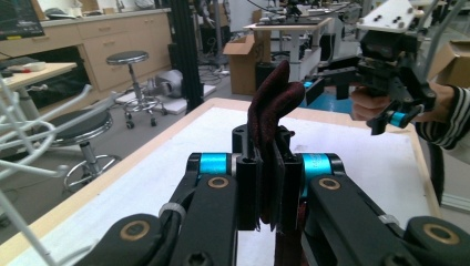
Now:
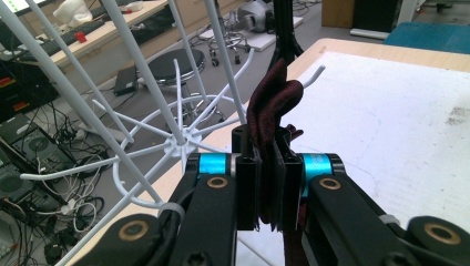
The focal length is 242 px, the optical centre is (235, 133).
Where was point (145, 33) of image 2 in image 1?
[54, 96]
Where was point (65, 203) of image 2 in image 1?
out of view
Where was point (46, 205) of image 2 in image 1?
out of view
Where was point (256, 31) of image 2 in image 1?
[173, 96]
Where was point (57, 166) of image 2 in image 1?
out of view
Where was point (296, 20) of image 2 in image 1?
[209, 88]
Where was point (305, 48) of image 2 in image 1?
hidden
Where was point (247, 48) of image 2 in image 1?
[164, 111]
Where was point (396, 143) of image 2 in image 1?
hidden
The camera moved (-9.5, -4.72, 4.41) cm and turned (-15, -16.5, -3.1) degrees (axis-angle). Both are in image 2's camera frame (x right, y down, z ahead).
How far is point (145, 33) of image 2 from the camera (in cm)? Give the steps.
In image 1: (54, 96)
Lens distortion: small
With the camera's turn undone = (54, 96) rotated by (15, 16.5, 3.1) degrees = (140, 30)
Shift in x = 140 - 145 = -5 px, too small to triangulate
Depth by eye ≈ 249.3 cm
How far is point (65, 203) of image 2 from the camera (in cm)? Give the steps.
In image 1: out of view, so can't triangulate
Depth by eye ≈ 133.7 cm
